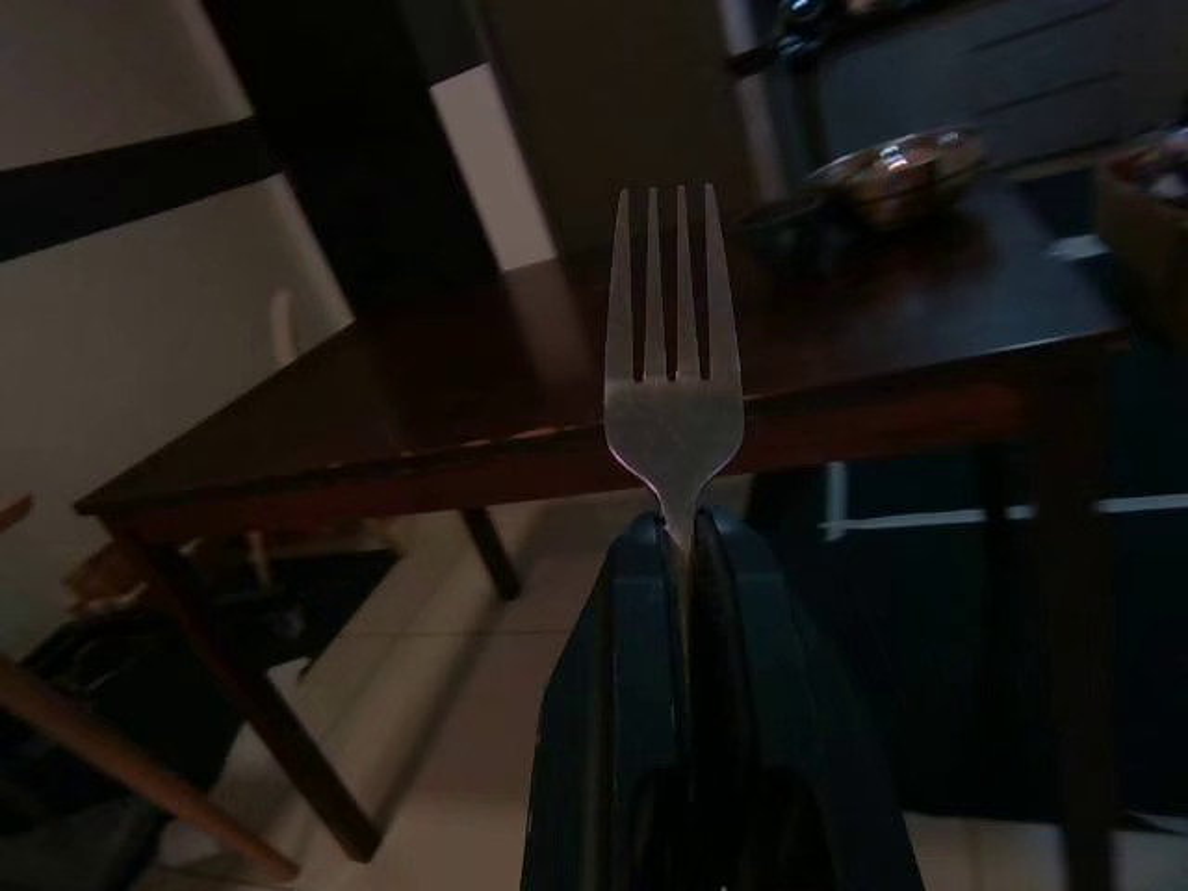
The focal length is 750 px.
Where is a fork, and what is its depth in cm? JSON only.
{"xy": [671, 400], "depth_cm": 11.9}
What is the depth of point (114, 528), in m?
0.850
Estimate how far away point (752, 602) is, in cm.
8.0
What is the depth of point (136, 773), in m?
0.972
